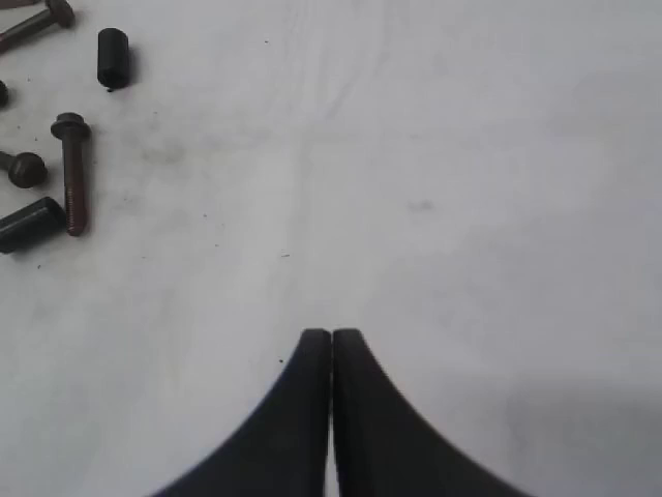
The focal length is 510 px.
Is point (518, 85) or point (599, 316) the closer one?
point (599, 316)

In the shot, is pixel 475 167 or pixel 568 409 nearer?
pixel 568 409

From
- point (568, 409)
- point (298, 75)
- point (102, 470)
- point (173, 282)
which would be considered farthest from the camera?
point (298, 75)

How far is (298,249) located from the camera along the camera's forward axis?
0.243 meters

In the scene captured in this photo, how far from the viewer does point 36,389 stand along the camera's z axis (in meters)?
0.239

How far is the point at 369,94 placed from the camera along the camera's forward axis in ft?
0.891

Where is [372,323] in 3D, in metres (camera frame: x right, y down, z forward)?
(0.018, 0.043, 0.222)

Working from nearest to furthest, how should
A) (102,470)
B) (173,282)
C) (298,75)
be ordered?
(102,470) < (173,282) < (298,75)

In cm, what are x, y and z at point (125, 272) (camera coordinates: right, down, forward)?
(-10.3, 2.3, 25.5)

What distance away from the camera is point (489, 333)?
21.2 cm

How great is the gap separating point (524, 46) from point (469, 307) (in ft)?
0.467

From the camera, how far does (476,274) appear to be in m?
0.222

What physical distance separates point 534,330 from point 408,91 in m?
0.134

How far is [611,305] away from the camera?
20.8cm

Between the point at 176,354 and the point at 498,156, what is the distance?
0.176 meters

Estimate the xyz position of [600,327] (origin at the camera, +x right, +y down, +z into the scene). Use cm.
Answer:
(10.7, 4.1, 20.5)

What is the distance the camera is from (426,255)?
0.755 feet

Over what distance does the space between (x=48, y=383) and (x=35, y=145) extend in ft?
0.463

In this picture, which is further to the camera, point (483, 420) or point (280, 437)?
point (483, 420)

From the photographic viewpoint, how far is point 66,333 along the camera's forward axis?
24.8cm

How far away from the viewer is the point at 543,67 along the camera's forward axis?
0.847 feet

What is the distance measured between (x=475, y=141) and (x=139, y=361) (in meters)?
0.190
